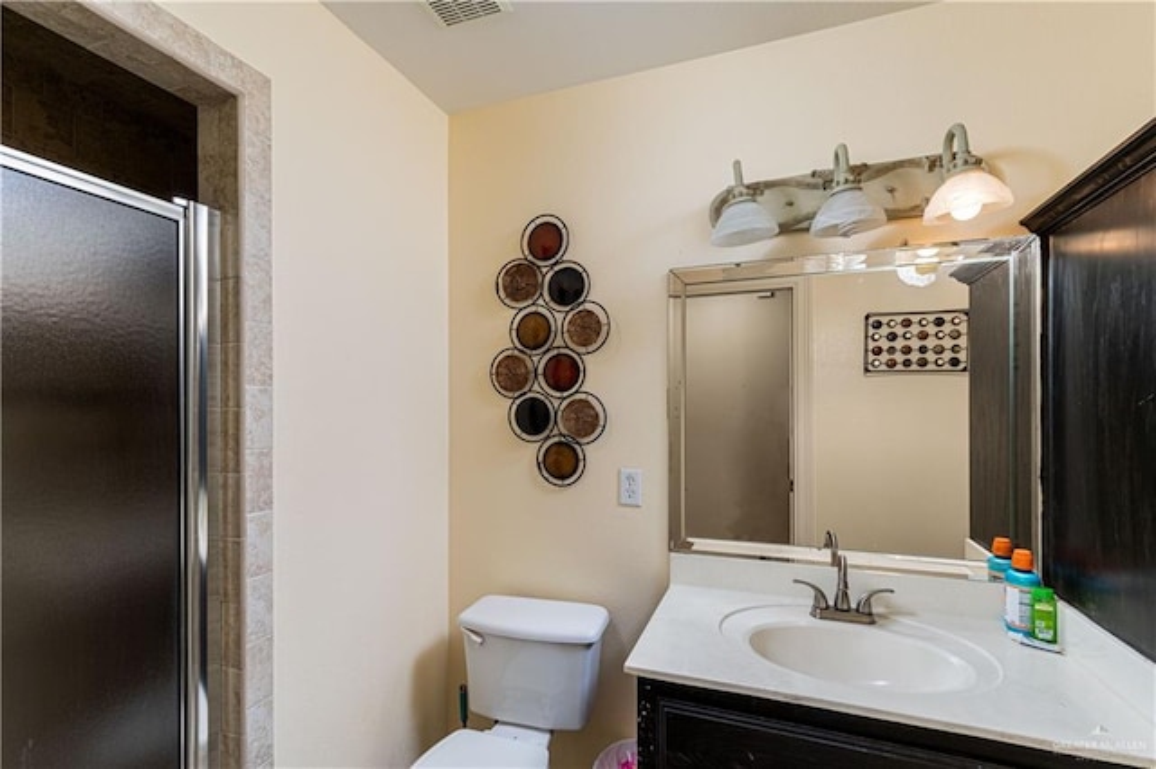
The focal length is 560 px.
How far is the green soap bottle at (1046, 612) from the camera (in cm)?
123.5
